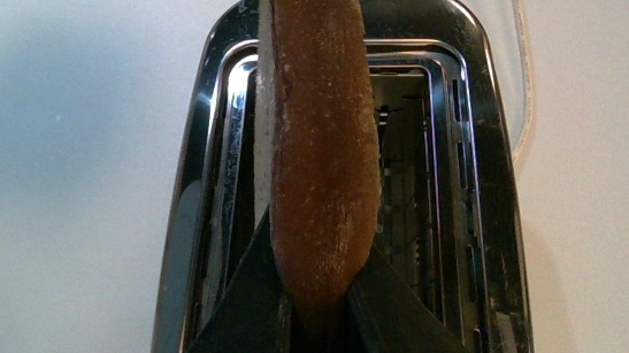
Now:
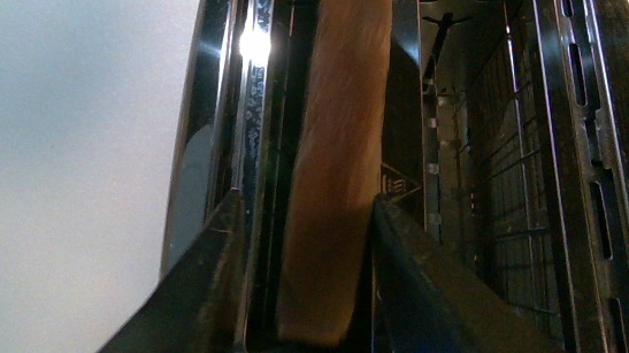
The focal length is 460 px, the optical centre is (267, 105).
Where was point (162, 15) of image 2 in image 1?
[160, 80]
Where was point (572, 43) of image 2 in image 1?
[458, 141]
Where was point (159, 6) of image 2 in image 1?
[157, 72]
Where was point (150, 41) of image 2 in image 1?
[148, 104]
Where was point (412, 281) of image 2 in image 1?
on the gripper
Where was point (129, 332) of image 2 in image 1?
on the gripper
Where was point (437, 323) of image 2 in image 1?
on the gripper
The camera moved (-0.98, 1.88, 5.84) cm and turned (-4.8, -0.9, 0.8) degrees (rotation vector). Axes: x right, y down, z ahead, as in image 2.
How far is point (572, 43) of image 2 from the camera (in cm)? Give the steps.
Match in image 1: (458, 141)
Lens distortion: small
Without the rotation = (458, 141) rotated by (4.8, 0.9, -0.8) degrees = (466, 100)
Shift in x = 466 - 572 = -106 px
Pixels from centre = 466 - 267 = 199 px
Depth = (focal length · move right - pixels from centre · move ahead) / shift = (460 · (-0.98) - 199 · 5.84) / (-106) = (-450.8 - 1162.16) / (-106) = -1612.96 / (-106) = 15.2 cm
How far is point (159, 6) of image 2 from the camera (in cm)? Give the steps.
Match in image 1: (157, 72)
Lens distortion: small
Without the rotation = (157, 72) rotated by (4.8, 0.9, -0.8) degrees = (163, 35)
Shift in y = 35 - 6 = 29 px
Pixels from centre = 35 - 105 = -70 px
Depth = (focal length · move down - pixels from centre · move ahead) / shift = (460 · 1.88 - (-70) · 5.84) / 29 = (864.8 - (-408.8)) / 29 = 1273.6 / 29 = 43.9 cm
